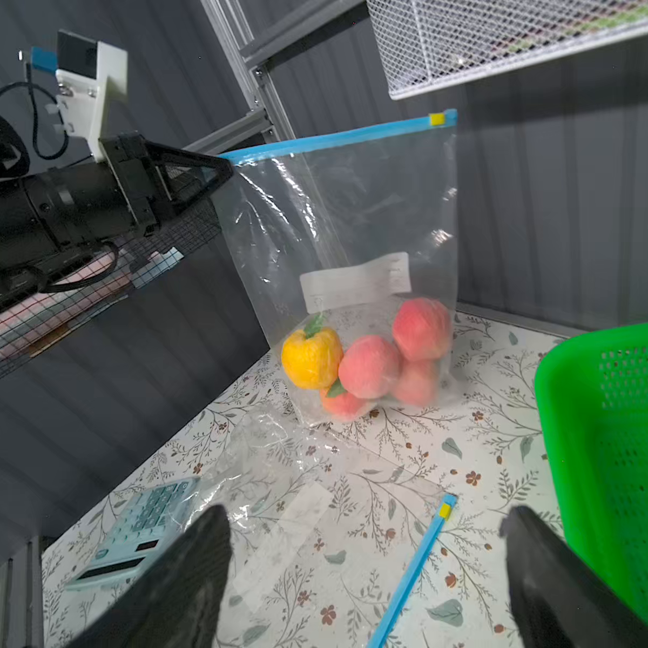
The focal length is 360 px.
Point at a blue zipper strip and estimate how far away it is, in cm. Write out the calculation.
Pixel: (414, 125)
Endpoints: (225, 159), (456, 116)
Size in pixels = √((456 − 225)² + (159 − 116)²) = 235 px
Real size ≈ 21.5 cm
Depth = focal length × real size / size in pixels = 360 × 21.5 / 235 = 32.9 cm
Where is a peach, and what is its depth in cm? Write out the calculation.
Pixel: (422, 329)
Endpoints: (420, 297), (423, 359)
Size in pixels = √((423 − 420)² + (359 − 297)²) = 62 px
Real size ≈ 7.1 cm
Depth = focal length × real size / size in pixels = 360 × 7.1 / 62 = 41.2 cm
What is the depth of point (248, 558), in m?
0.445
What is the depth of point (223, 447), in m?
0.606
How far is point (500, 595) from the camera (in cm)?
33.0
